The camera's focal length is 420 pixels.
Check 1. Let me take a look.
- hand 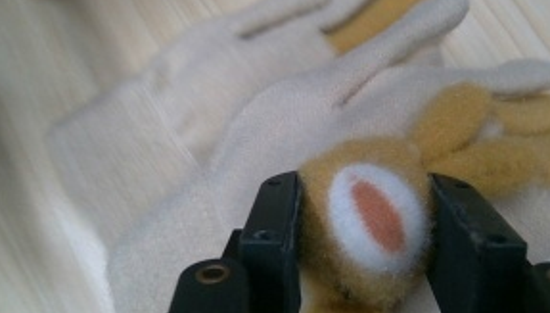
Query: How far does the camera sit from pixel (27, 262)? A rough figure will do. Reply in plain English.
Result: The depth of pixel (27, 262) is 20 cm.
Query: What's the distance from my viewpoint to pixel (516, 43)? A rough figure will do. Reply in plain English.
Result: The distance from the camera to pixel (516, 43) comes out to 21 cm.
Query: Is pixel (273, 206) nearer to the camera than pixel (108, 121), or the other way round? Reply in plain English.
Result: In the depth comparison of pixel (108, 121) and pixel (273, 206), the closer one is pixel (273, 206).
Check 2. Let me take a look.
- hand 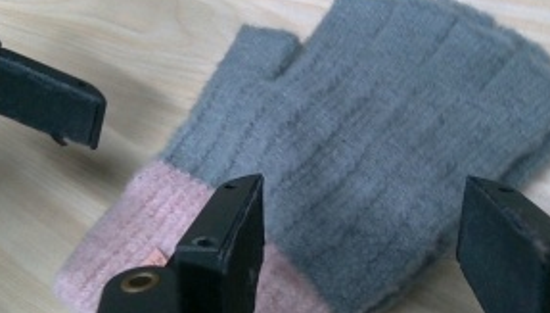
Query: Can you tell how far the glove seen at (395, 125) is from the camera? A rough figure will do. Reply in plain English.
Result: The depth of the glove seen at (395, 125) is 14 cm.
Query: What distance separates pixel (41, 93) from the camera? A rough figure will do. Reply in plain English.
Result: Measured from the camera, pixel (41, 93) is 16 cm away.
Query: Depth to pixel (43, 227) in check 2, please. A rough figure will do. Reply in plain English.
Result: Looking through the camera, pixel (43, 227) in check 2 is about 20 cm away.
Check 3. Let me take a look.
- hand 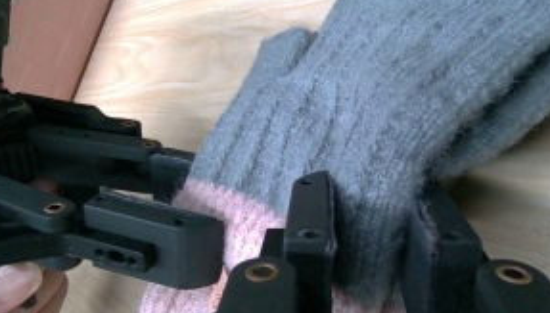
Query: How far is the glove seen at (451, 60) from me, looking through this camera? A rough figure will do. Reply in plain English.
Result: The estimated depth of the glove seen at (451, 60) from the camera is 9 cm.
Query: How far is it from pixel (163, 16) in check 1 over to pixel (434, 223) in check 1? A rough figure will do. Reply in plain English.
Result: The distance from pixel (163, 16) in check 1 to pixel (434, 223) in check 1 is 20 cm.
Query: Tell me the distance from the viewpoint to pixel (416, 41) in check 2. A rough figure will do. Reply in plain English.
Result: The estimated depth of pixel (416, 41) in check 2 from the camera is 15 cm.
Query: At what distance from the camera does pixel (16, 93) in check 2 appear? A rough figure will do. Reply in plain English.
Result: In camera coordinates, pixel (16, 93) in check 2 has a depth of 16 cm.
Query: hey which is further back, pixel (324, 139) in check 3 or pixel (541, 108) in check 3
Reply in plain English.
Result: Between pixel (324, 139) in check 3 and pixel (541, 108) in check 3, the object deeper in the scene is pixel (324, 139) in check 3.
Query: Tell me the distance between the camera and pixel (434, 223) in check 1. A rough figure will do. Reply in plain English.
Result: Along the camera's viewing axis, pixel (434, 223) in check 1 is 8 cm out.
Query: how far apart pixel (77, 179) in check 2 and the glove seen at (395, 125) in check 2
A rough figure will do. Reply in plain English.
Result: The actual distance between pixel (77, 179) in check 2 and the glove seen at (395, 125) in check 2 is close to 15 cm.
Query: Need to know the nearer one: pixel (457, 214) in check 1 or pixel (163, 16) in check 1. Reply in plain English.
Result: Of pixel (163, 16) in check 1 and pixel (457, 214) in check 1, the one nearer the lens is pixel (457, 214) in check 1.
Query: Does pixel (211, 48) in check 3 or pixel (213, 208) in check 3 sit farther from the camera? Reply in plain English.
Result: Of pixel (211, 48) in check 3 and pixel (213, 208) in check 3, the camera is farther from pixel (211, 48) in check 3.
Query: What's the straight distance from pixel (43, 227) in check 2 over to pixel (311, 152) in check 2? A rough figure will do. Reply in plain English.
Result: A straight line from pixel (43, 227) in check 2 to pixel (311, 152) in check 2 would be 13 cm long.
